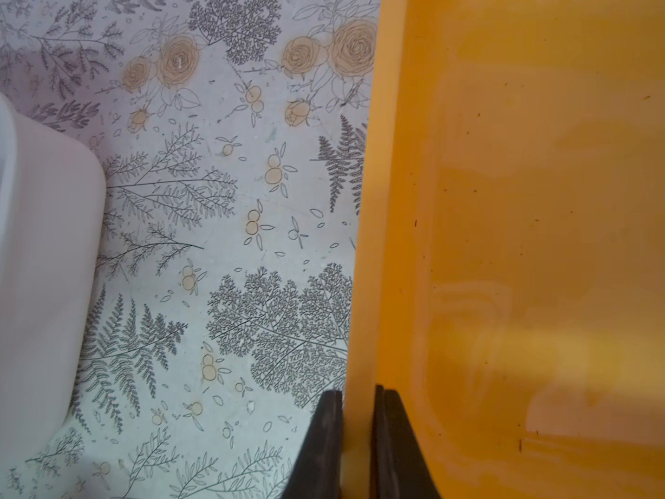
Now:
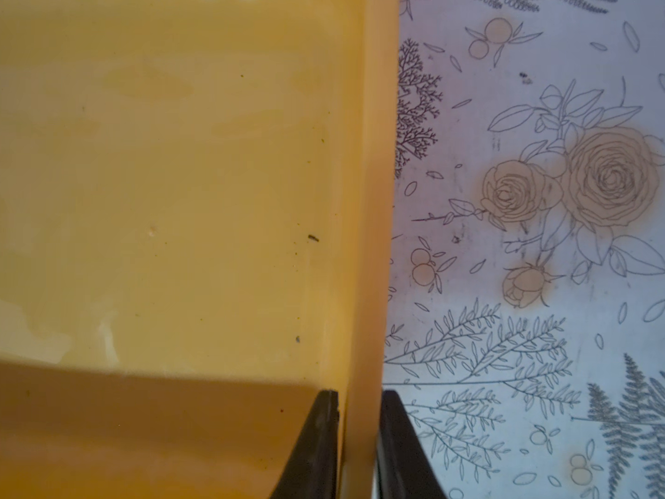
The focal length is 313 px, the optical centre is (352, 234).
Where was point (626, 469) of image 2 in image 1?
out of view
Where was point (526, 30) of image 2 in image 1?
out of view
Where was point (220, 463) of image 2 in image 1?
out of view
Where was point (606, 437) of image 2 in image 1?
out of view
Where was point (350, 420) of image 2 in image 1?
moved
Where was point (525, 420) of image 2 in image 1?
out of view
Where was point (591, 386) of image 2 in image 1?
out of view
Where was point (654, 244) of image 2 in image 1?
out of view
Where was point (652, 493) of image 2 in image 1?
out of view
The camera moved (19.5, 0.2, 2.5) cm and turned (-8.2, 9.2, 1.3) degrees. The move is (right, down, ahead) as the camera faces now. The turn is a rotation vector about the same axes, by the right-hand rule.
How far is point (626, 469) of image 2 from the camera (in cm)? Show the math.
Match in image 1: out of view, so can't triangulate
Depth ≈ 14.0 cm
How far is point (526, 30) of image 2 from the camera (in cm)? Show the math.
Match in image 1: out of view, so can't triangulate
Depth ≈ 13.8 cm
